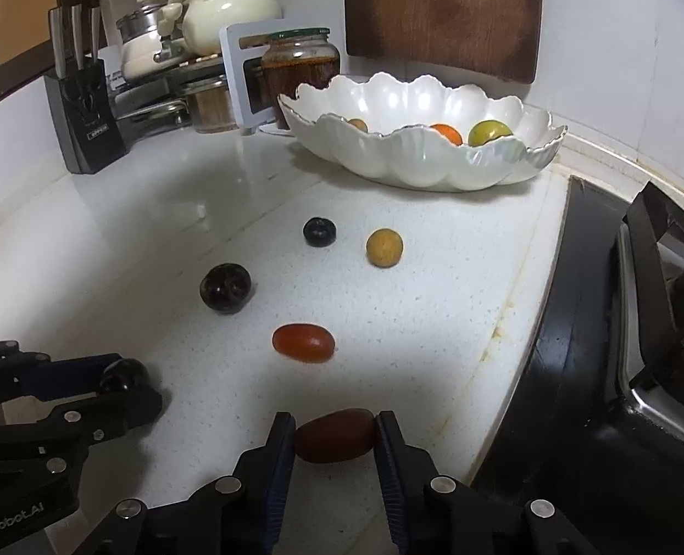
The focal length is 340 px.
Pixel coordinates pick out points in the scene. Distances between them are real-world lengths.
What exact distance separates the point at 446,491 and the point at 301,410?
8.5cm

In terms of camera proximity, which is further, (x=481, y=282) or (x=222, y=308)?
(x=481, y=282)

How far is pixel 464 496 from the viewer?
0.203 feet

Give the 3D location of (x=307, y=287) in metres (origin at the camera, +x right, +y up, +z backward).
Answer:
(-0.020, -0.006, -0.196)

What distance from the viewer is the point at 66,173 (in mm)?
529

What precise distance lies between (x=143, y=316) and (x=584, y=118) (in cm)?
50.7

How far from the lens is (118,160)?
1.616ft

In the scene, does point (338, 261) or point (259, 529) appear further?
point (338, 261)

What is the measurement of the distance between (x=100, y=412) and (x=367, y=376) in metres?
0.117

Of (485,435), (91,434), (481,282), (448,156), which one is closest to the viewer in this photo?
(91,434)

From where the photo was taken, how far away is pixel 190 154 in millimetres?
418

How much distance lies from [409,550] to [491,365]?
11.3 centimetres

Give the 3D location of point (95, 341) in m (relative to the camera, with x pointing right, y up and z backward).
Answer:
(-0.159, -0.035, -0.174)

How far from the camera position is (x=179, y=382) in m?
0.150

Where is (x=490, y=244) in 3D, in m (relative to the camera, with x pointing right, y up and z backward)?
(0.104, 0.026, -0.223)

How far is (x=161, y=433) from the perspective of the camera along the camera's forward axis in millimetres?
129

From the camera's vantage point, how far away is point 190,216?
0.278 m

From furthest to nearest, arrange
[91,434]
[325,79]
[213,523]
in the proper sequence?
1. [325,79]
2. [91,434]
3. [213,523]

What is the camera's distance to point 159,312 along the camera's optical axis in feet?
0.619

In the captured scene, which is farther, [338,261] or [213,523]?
[338,261]

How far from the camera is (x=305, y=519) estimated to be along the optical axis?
0.102 metres

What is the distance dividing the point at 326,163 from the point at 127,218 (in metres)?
0.211

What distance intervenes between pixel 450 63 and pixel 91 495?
52.6 centimetres
